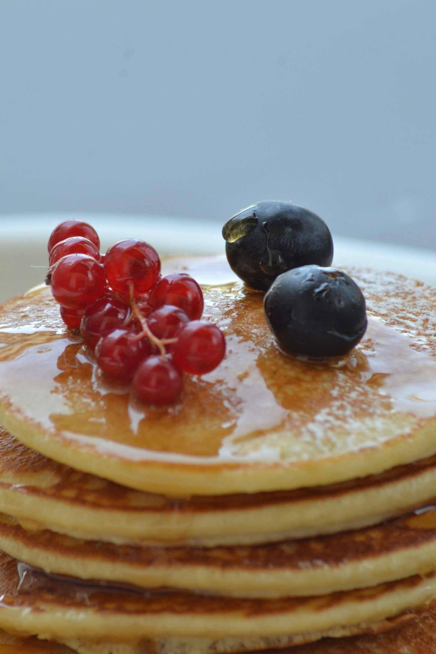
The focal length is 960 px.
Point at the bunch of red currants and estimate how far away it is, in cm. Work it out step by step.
Pixel: (131, 311)
Opposite edges: (51, 233), (200, 374)
Apparent span = √((200 − 51)² + (374 − 233)²) = 205 px
Real span ≈ 3.0 cm
Distance = focal length × real span ÷ apparent span = 960 × 3.0 ÷ 205 = 14.0 cm
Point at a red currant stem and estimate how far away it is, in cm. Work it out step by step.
Pixel: (146, 326)
Opposite edges: (129, 284), (164, 356)
Apparent span = √((164 − 129)² + (356 − 284)²) = 80 px
Real span ≈ 1.1 cm
Distance = focal length × real span ÷ apparent span = 960 × 1.1 ÷ 80 = 13.2 cm
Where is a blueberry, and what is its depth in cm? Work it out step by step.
Pixel: (274, 242)
Opposite edges: (226, 248), (330, 234)
Apparent span = √((330 − 226)² + (248 − 234)²) = 105 px
Real span ≈ 1.7 cm
Distance = focal length × real span ÷ apparent span = 960 × 1.7 ÷ 105 = 15.5 cm
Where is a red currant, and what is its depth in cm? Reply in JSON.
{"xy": [77, 280], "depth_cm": 14.0}
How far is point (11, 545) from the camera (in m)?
0.138
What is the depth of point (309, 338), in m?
0.137
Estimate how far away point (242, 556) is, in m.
0.128
